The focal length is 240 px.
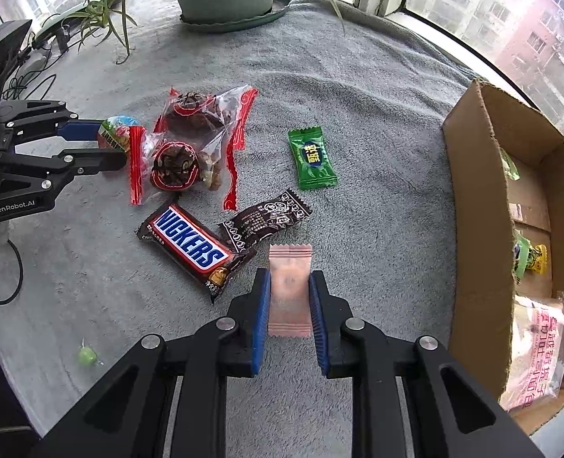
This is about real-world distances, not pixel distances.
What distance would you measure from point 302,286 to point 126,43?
29.7cm

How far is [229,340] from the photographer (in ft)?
0.234

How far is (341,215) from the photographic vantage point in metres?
0.150

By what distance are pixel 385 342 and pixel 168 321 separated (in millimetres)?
126

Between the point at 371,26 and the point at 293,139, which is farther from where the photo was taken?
the point at 371,26

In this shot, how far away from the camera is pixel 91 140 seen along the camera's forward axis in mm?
149

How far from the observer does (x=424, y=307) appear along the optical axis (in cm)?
13.3

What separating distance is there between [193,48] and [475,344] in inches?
14.17

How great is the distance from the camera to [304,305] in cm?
11.4

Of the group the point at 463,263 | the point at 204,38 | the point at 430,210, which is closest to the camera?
the point at 463,263

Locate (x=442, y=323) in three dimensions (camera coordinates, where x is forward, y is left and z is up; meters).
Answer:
(0.129, -0.107, -0.065)

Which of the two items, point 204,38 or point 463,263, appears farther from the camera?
point 204,38

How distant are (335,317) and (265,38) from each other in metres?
0.271

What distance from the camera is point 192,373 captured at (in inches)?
2.12

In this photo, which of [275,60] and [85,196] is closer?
[85,196]

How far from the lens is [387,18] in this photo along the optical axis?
0.208m

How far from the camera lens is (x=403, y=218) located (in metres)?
0.149

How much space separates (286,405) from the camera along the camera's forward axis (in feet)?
0.392

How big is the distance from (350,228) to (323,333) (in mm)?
86

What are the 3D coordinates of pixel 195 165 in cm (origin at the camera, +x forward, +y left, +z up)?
(12.8, 4.9, 3.5)

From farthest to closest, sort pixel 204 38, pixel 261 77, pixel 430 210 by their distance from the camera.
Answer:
1. pixel 204 38
2. pixel 261 77
3. pixel 430 210

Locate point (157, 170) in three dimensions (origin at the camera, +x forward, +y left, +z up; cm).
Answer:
(13.2, 7.6, 3.4)

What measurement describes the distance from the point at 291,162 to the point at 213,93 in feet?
0.321
